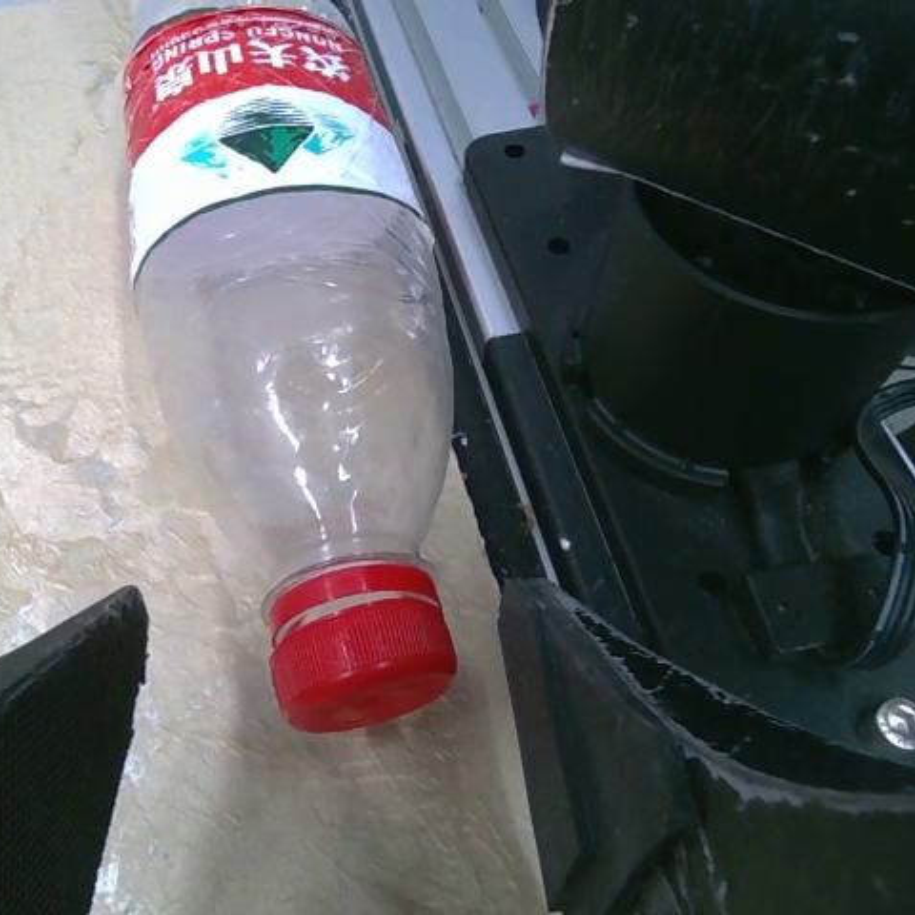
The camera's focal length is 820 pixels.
(1) The red cap seen at (x=365, y=662) doesn't move. Which direction in the frame, up or down, does the bottle have to travel to reach it?
Solution: Down
(2) Fingers open to 6.3 cm. Is the red cap seen at (x=365, y=662) too wide for them? (yes/no)
Solution: No
(3) Which way must the bottle move to be centred horizontally in the photo, right or left?
Solution: Right
